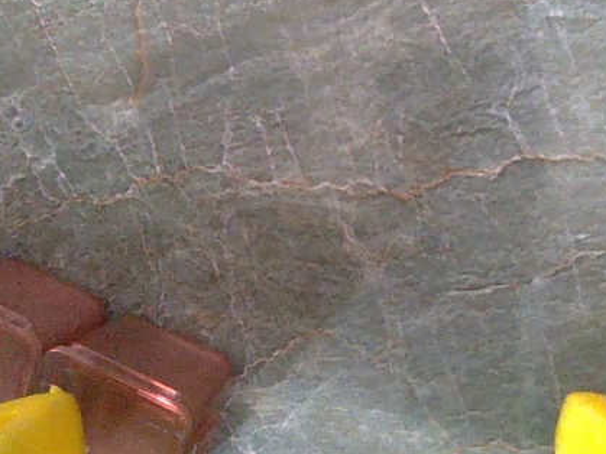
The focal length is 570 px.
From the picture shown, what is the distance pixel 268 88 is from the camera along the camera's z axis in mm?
100

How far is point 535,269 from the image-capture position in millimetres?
94

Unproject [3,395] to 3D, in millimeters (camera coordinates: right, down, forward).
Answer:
(-51, 29, 98)

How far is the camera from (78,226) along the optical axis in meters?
0.115

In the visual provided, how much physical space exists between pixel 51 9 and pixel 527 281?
10.1 cm

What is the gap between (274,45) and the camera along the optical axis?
0.098m

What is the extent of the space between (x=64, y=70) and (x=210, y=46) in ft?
0.101

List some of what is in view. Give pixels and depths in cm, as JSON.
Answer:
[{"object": "containers", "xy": [125, 415], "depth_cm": 9.3}]

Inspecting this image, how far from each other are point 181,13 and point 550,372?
0.297 ft

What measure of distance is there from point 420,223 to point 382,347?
2.4 cm

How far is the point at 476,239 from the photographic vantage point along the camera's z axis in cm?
9.6

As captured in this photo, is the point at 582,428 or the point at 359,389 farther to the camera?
the point at 359,389

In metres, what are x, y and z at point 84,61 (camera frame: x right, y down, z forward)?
(-0.042, -0.032, 0.107)

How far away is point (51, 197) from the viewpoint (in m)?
0.115

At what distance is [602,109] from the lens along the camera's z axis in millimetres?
87

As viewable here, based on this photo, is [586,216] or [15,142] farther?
[15,142]

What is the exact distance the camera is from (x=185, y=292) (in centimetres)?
11.2
